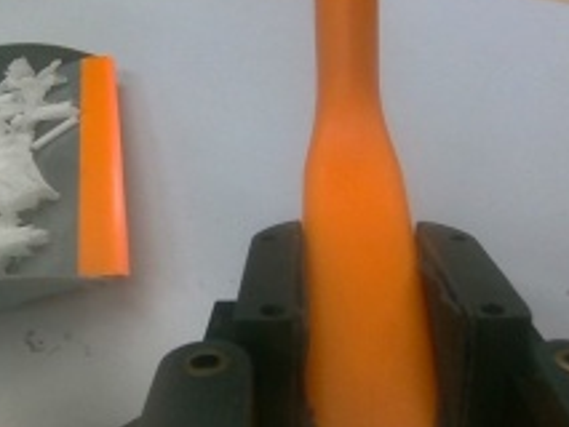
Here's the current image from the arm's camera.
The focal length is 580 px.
Camera distance of the spot at (383, 374) in mm?
86 mm.
The spot at (444, 204) to the spot at (383, 374), how far in mm?
153 mm.
Give me the depth of the spot at (142, 185). (in mm)
272 mm.
Depth ordering question: the spot at (182, 366) in front of the spot at (444, 204) relative to the camera?
Yes.
What's the depth of the spot at (25, 214) in this frame in mm?
255 mm.
Not the pixel distance, the real one: how far is the spot at (142, 185) from the spot at (199, 356) in mm?
208 mm.
what's the real distance the spot at (182, 366) to the spot at (25, 214)
(in mm)
210 mm.
